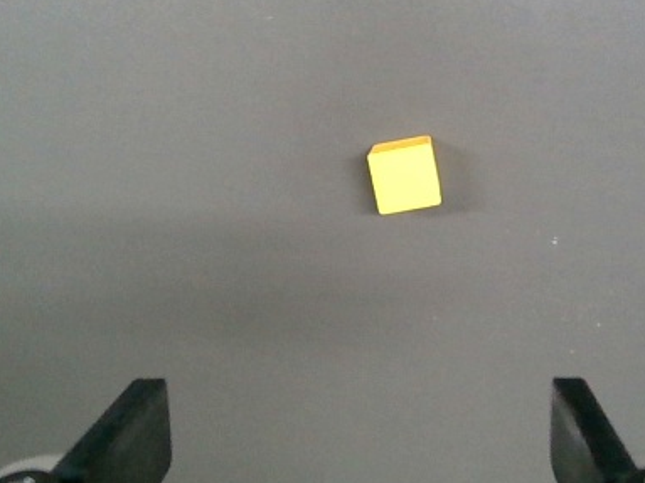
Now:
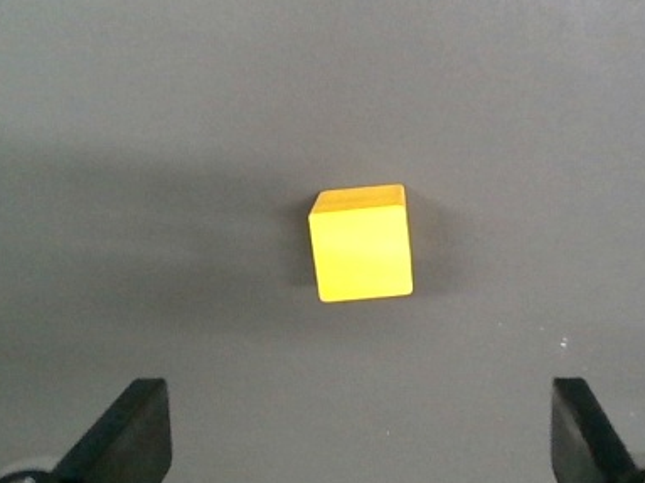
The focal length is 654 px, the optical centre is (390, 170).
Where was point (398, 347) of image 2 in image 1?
[435, 253]
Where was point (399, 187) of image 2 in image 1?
[428, 137]
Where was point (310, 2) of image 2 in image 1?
[356, 16]
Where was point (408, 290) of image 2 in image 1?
[437, 202]
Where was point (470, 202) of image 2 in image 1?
[477, 144]
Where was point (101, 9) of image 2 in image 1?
[217, 34]
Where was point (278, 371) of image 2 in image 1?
[352, 277]
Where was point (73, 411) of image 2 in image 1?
[211, 317]
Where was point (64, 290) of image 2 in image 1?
[201, 230]
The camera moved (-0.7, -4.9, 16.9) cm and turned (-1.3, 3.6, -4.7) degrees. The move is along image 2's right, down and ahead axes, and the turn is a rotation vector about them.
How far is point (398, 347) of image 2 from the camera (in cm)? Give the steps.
Match in image 1: (435, 253)
Lens distortion: small
Corrected for the turn = (435, 253) rotated by (1.3, -3.6, 4.7) degrees = (388, 240)
Disparity in y = 240 - 347 = -107 px
Pixels from centre = 240 - 170 = 70 px
Depth = (focal length · move down - pixels from centre · move ahead) / disparity = (654 · (-4.9) - 70 · 16.9) / (-107) = (-3204.6 - 1183) / (-107) = -4387.6 / (-107) = 41.0 cm
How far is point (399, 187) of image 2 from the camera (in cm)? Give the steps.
Match in image 1: (428, 137)
Lens distortion: small
Corrected for the turn = (428, 137) rotated by (1.3, -3.6, 4.7) degrees = (390, 124)
Disparity in y = 124 - 187 = -63 px
Pixels from centre = 124 - 170 = -46 px
Depth = (focal length · move down - pixels from centre · move ahead) / disparity = (654 · (-4.9) - (-46) · 16.9) / (-63) = (-3204.6 - (-777.4)) / (-63) = -2427.2 / (-63) = 38.5 cm
